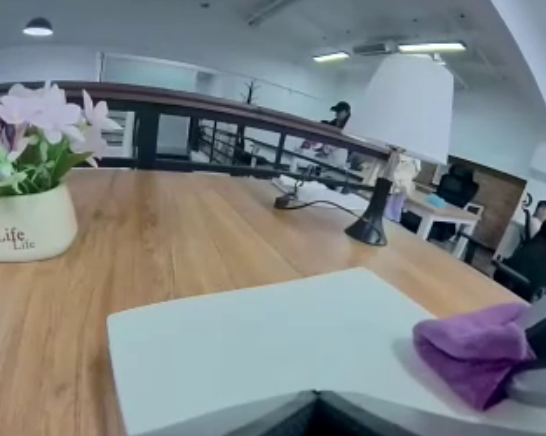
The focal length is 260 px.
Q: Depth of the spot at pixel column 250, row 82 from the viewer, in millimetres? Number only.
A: 5495
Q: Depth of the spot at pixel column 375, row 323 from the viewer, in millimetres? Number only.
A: 179
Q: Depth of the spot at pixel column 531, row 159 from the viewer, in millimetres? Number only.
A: 2978
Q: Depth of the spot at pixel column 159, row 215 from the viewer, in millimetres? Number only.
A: 469
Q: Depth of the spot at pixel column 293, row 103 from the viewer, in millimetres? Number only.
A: 5856
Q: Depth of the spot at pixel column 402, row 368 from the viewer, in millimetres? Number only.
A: 137
